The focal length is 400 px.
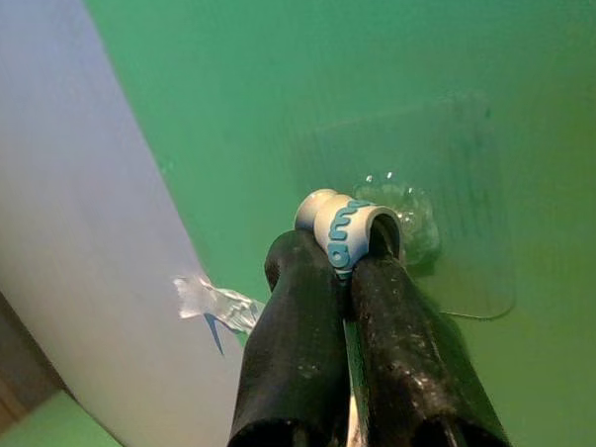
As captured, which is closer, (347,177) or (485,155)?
(485,155)

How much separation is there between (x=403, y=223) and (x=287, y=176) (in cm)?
4.3

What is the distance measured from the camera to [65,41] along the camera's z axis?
0.619 ft

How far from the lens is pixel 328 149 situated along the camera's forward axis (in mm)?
114

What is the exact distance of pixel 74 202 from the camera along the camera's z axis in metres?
0.282

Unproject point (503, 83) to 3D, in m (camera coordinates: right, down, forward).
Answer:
(0.041, -0.028, 0.079)

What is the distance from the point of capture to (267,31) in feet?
0.361

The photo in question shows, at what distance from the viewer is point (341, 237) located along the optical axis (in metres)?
0.090

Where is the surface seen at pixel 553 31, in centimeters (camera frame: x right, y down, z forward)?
(4.6, -3.5, 7.1)

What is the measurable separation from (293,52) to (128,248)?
0.644 feet

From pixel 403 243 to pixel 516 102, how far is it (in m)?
0.046

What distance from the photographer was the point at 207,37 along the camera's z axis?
127mm

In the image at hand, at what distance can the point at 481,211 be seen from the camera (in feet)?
0.309

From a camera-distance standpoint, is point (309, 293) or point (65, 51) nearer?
point (309, 293)

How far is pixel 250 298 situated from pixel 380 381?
0.137 meters

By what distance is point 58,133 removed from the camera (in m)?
0.243
